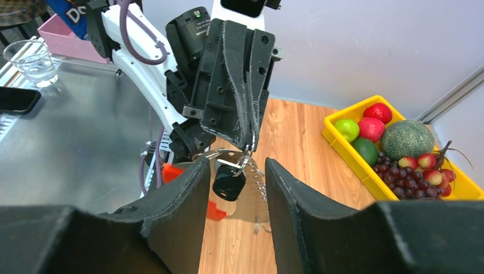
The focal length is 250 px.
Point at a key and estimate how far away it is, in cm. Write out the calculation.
Pixel: (229, 185)
Opposite edges: (215, 178), (244, 183)
Size in pixels = √((244 - 215)² + (183 - 178)²) = 29 px
Real size ≈ 2.0 cm
Distance from the camera = focal length · real size / size in pixels = 250 · 2.0 / 29 = 17.2 cm
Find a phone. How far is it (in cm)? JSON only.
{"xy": [19, 99], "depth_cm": 60.1}
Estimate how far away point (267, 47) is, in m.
0.22
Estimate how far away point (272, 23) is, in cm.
62.7
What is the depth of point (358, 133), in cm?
66.2
